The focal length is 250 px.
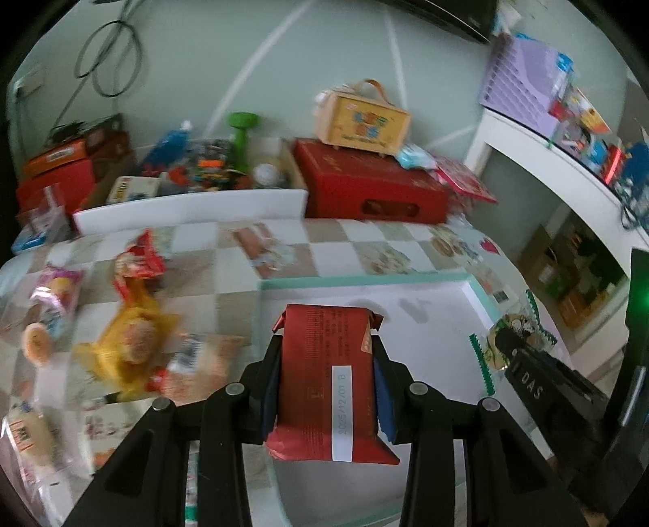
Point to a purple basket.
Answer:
[523,77]

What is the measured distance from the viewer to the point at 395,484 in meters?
0.148

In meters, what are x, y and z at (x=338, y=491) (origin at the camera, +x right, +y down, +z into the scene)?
(0.012, 0.166, 0.142)

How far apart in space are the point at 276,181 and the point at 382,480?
0.453 m

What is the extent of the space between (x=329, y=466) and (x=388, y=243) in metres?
0.306

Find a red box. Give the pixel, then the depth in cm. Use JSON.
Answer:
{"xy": [373, 187], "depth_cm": 45.2}

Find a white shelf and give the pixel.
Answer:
(568, 170)

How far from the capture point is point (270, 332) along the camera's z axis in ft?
0.761

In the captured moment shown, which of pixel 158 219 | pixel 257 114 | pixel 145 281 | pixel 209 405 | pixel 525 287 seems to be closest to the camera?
pixel 209 405

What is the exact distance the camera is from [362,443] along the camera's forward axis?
7.8 cm

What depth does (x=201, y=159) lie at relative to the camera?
461mm

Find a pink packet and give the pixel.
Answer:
(57,296)

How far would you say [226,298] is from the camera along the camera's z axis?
252mm

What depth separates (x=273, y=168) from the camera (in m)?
0.404

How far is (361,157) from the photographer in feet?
1.731

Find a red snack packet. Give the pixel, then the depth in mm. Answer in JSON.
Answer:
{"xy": [325, 377], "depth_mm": 93}

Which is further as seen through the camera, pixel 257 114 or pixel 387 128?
pixel 387 128

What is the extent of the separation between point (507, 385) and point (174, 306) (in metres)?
0.396

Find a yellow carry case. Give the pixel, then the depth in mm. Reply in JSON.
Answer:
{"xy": [361, 118], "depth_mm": 479}

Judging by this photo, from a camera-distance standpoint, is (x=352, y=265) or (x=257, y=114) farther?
(x=257, y=114)

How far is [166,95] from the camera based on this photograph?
37.9 cm

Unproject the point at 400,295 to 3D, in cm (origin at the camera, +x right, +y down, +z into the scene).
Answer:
(9.6, 2.0, 29.7)

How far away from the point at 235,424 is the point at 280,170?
0.435 meters
